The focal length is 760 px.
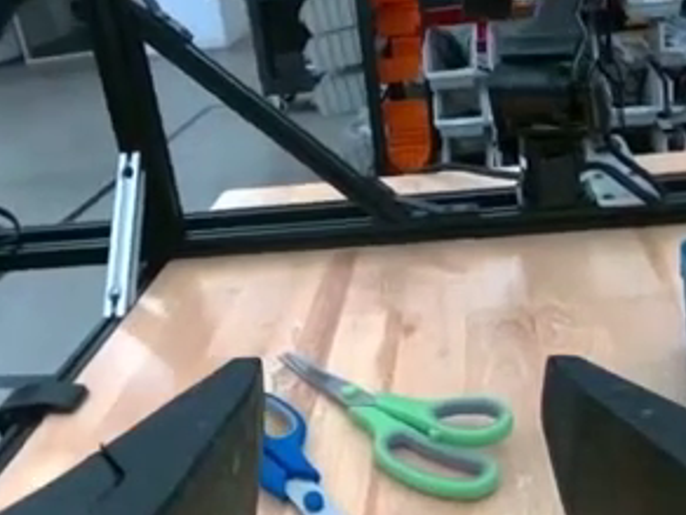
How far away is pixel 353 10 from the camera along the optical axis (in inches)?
100.40

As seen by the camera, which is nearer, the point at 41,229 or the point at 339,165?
the point at 339,165

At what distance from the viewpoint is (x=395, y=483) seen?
40.2cm

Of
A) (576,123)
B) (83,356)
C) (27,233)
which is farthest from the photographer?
(27,233)

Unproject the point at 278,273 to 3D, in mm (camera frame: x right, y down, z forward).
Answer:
(-56, 14, 659)

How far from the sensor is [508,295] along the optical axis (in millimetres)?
571

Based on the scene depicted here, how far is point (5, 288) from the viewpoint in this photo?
2851 millimetres

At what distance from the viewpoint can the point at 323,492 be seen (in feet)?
1.298

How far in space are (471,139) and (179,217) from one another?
1.769 meters

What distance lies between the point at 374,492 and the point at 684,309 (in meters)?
0.260

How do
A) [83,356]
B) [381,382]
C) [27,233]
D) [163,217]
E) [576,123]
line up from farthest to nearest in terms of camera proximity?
1. [27,233]
2. [163,217]
3. [576,123]
4. [83,356]
5. [381,382]

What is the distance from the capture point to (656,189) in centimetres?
64.3

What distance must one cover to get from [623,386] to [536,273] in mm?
511

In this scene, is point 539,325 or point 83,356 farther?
point 83,356

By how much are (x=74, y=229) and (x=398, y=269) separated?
1.156 ft

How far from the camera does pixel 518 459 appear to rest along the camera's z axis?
1.331ft

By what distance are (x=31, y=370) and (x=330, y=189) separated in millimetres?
1773

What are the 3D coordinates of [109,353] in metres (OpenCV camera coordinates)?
(-0.178, 0.073, 0.574)

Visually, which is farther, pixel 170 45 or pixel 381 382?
pixel 170 45

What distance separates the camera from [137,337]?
0.591 meters

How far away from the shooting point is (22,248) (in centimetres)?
75.4

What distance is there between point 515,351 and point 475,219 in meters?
0.189

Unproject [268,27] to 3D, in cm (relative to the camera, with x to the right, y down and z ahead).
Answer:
(-35.1, -108.4, 357.1)
